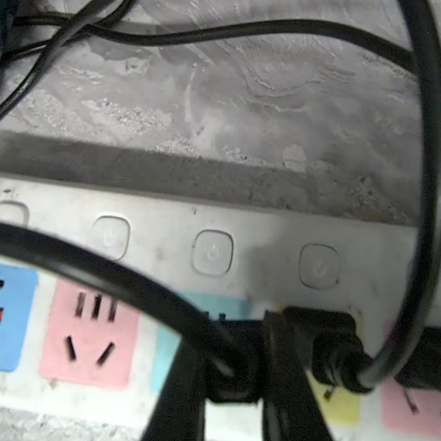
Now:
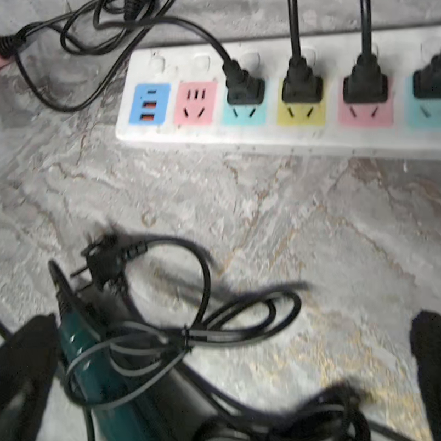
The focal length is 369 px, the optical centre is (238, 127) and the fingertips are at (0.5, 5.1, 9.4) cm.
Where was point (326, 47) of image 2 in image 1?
[344, 240]
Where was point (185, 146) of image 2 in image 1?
[65, 419]
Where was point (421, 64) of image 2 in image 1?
out of view
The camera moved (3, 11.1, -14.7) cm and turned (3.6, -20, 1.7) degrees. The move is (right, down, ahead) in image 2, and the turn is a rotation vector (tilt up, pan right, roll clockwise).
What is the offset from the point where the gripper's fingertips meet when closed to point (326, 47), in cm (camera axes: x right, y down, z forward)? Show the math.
Same point in image 1: (344, 240)
Lens distortion: small
Corrected for the turn = (344, 240) rotated by (-3.6, 20, -1.7) degrees = (516, 285)
Disparity in y = 285 − 47 = 238 px
Pixels from centre = 285 − 127 = 158 px
Depth = (focal length × move down − pixels from centre × move ahead) / disparity = (369 × 11.1 − 158 × (-14.7)) / 238 = (4095.9 − (-2322.6)) / 238 = 6418.5 / 238 = 27.0 cm
Right of the camera ≈ 6.5 cm
Down from the camera ≈ -5.4 cm
Offset = (right, down, depth) − fingertips = (6.5, -5.4, 27.0) − (0.5, 5.1, 9.4) = (6.0, -10.5, 17.6) cm
Would closing now pinch that exact spot? no
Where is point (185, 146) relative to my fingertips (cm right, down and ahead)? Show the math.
Same point in image 1: (65, 419)
Lens distortion: small
Corrected for the turn = (65, 419) rotated by (-3.6, 20, -1.7) degrees = (209, 432)
Disparity in y = 432 − 146 = 286 px
Pixels from centre = 432 − 127 = 305 px
Depth = (focal length × move down − pixels from centre × move ahead) / disparity = (369 × 11.1 − 305 × (-14.7)) / 286 = (4095.9 − (-4483.5)) / 286 = 8579.4 / 286 = 30.0 cm
Right of the camera = (x − centre x) × depth / focal length = (185 − 238) × 30.0 / 369 = -4.3 cm
Down from the camera = (y − centre y) × depth / focal length = (146 − 127) × 30.0 / 369 = 1.5 cm
Offset = (right, down, depth) − fingertips = (-4.3, 1.5, 30.0) − (0.5, 5.1, 9.4) = (-4.8, -3.6, 20.6) cm
Would closing now pinch that exact spot? no
